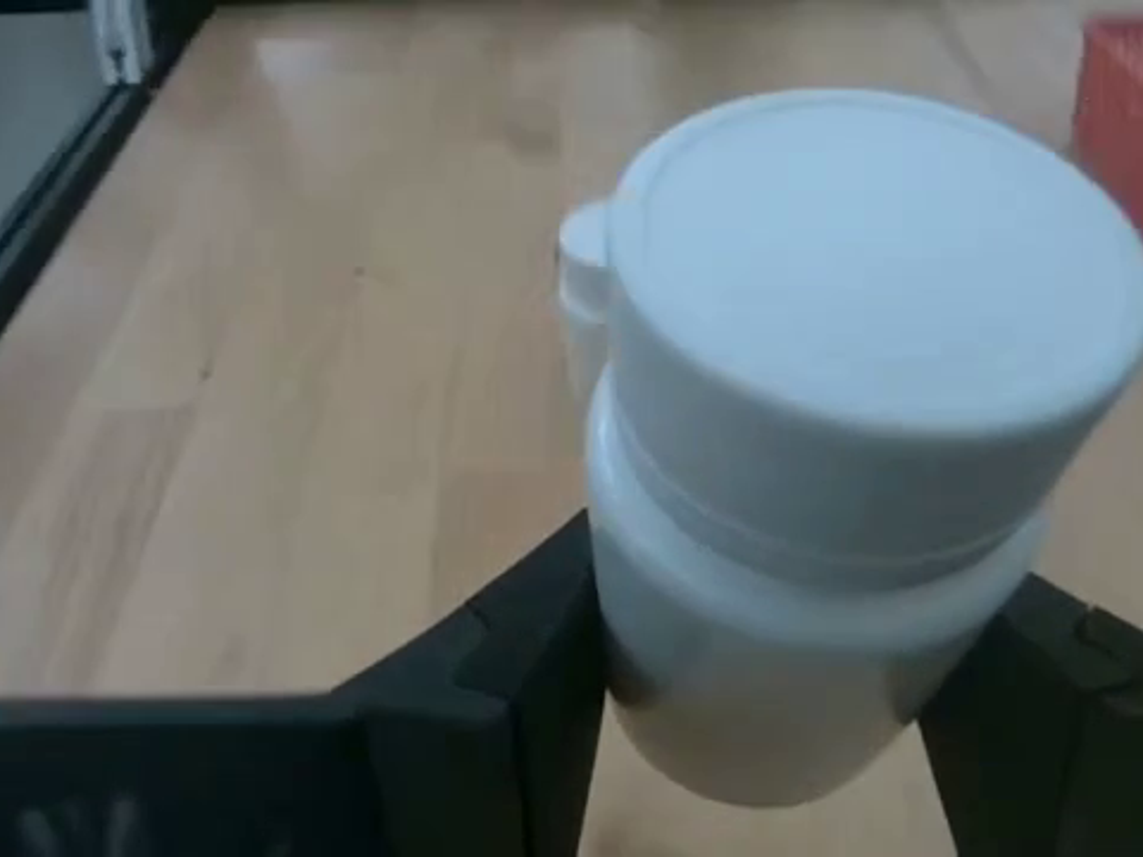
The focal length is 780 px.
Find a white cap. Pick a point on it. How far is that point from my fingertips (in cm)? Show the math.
Where the fingertips would meet: pixel (746, 566), depth ≈ 10.9 cm
White cap: pixel (882, 320), depth ≈ 5.1 cm
Forward = object depth − fingertip depth = 5.1 − 10.9 = -5.8 cm
Right of the fingertips ≈ 0.3 cm
Down from the fingertips ≈ -2.6 cm
Total distance = √(forward² + right² + down²) = √((-5.8)² + 0.3² + (-2.6)²) = 6.4 cm
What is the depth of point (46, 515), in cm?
26.3
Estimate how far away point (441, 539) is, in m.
0.26
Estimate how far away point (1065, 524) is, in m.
0.27
